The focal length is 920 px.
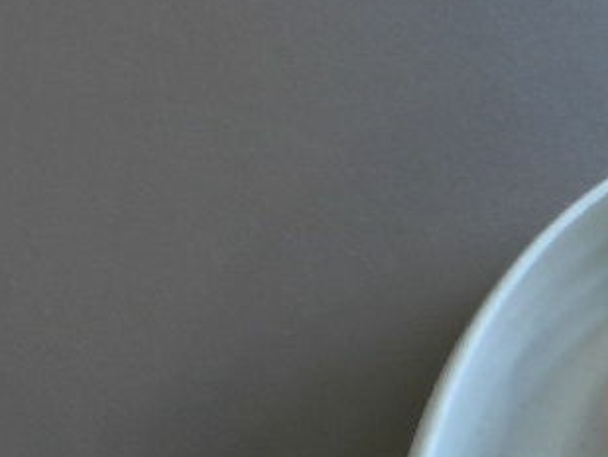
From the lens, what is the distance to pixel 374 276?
0.165 metres

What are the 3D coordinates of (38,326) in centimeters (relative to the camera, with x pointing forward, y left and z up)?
(14.9, 4.3, -1.6)

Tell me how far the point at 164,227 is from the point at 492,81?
2.72 inches

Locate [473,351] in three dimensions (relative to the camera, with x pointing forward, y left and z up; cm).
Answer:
(16.2, -3.0, -2.2)

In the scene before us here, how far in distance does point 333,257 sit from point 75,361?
4.7cm

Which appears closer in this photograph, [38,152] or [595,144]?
[38,152]

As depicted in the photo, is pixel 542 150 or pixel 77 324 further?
pixel 542 150

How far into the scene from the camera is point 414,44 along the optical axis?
0.562 feet

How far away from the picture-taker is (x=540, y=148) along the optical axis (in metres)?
0.176

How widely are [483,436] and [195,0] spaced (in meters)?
0.093

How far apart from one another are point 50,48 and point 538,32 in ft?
0.304

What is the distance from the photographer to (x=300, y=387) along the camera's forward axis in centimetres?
15.9

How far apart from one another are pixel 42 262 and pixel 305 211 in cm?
4.6

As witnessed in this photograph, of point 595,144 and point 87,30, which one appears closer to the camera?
point 87,30

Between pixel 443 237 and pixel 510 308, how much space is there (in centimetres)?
1.8

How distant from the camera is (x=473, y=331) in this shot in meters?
0.163

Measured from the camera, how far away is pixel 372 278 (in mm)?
165

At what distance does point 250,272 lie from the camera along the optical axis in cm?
15.9

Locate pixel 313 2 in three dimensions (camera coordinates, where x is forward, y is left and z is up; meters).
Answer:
(0.167, -0.002, 0.041)

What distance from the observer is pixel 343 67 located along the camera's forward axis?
16.7 cm

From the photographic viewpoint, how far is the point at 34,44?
0.502 ft
